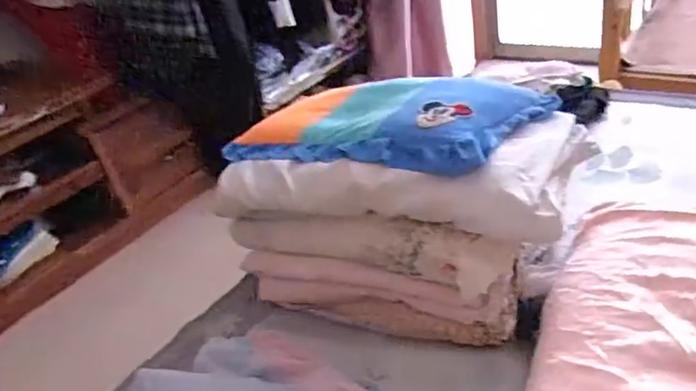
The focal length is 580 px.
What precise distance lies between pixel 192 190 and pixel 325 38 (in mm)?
826

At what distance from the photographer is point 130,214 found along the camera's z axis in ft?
6.944

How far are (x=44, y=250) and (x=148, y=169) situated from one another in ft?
1.348

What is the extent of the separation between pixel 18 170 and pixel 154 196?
0.418m

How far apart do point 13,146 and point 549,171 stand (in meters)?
1.635

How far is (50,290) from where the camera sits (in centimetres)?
194.0

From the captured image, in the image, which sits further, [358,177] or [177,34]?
[177,34]

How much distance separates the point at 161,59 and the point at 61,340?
3.138 ft

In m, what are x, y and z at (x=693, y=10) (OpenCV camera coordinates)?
(1.197, -0.642, 1.898)

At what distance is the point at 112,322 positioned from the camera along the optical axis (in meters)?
2.048

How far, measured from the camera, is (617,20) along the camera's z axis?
5.306 feet

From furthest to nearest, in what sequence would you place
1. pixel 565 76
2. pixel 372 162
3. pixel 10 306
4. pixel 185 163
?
pixel 185 163 → pixel 10 306 → pixel 565 76 → pixel 372 162

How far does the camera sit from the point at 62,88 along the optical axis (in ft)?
6.349

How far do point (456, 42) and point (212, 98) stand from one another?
47.60 inches

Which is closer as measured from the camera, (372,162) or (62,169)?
(372,162)

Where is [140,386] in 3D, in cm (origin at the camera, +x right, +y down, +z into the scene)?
(-29.2, 27.5, 85.8)

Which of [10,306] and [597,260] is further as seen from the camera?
[10,306]

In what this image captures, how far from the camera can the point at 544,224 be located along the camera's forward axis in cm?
70.3

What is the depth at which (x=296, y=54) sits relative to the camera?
2345 mm

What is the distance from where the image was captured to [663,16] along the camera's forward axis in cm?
194.5

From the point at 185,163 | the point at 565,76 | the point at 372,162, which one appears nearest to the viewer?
the point at 372,162

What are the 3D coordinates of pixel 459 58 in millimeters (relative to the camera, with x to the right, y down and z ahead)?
(542, -650, 2743)

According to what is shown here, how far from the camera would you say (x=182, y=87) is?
2059 mm
